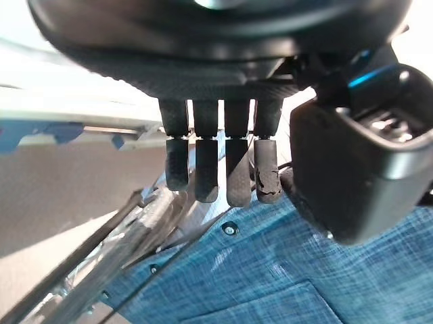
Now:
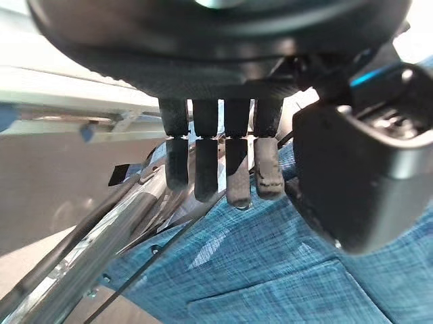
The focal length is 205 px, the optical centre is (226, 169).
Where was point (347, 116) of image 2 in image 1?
on the gripper
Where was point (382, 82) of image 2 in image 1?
on the gripper
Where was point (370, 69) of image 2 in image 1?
on the gripper
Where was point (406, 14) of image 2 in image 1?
on the gripper
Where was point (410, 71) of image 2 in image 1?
on the gripper
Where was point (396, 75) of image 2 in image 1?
on the gripper
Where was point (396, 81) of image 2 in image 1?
on the gripper
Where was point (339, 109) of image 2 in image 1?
on the gripper
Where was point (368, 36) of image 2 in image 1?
on the gripper
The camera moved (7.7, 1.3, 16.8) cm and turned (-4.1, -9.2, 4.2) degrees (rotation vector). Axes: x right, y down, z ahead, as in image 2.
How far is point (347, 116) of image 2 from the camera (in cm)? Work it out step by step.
Match in image 1: it moves with the camera, so can't triangulate
Depth: about 5.3 cm
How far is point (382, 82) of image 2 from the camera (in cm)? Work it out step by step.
Match in image 1: it moves with the camera, so can't triangulate
Depth: about 5.1 cm
